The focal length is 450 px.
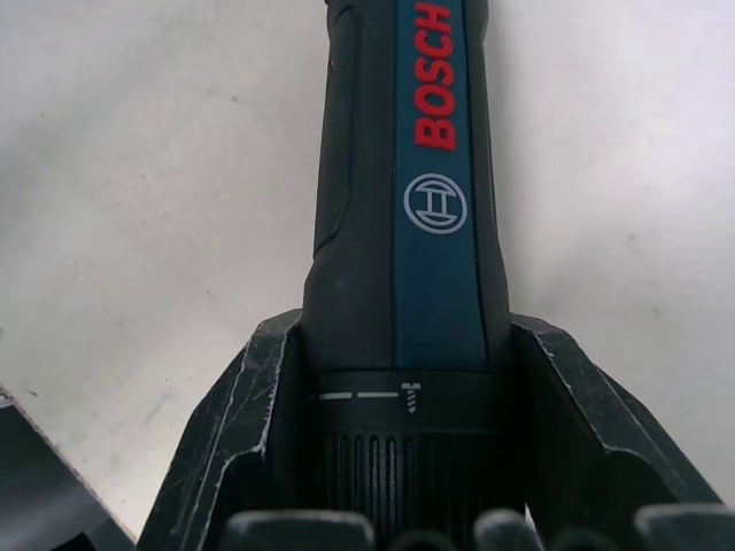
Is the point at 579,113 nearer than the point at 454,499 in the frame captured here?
No

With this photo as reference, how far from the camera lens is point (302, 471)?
73mm

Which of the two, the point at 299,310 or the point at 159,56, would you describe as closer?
the point at 299,310

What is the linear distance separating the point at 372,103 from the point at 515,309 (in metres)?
0.058

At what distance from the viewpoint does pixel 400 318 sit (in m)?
0.073

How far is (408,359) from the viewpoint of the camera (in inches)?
2.82

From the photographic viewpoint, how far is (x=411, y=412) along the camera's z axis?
7.0 centimetres

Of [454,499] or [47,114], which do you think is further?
[47,114]

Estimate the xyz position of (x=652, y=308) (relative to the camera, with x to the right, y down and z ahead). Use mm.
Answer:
(67, 8, 105)

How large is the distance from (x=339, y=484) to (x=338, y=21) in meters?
0.098

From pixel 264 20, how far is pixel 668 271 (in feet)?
0.422

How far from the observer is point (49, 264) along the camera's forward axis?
122mm

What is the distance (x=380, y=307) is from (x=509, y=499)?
0.123 feet

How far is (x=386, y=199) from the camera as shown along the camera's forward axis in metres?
0.080

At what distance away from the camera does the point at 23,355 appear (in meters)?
0.117

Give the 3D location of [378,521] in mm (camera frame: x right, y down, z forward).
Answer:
(1, 37, 67)

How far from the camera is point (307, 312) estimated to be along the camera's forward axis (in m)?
0.082
